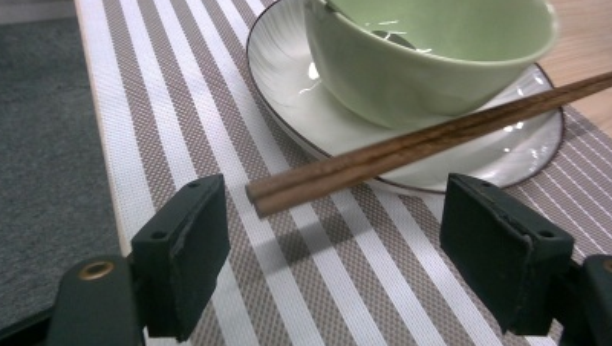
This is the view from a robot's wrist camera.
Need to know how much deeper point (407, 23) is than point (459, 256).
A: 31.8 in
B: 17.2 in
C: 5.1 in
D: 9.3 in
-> C
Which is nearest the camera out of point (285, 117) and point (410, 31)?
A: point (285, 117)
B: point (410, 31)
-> A
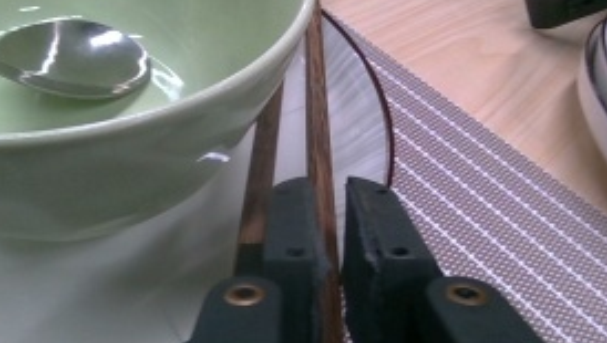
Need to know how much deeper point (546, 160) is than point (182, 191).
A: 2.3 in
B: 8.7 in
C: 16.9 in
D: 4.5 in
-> D
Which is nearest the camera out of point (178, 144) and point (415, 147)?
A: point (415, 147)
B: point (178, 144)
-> B
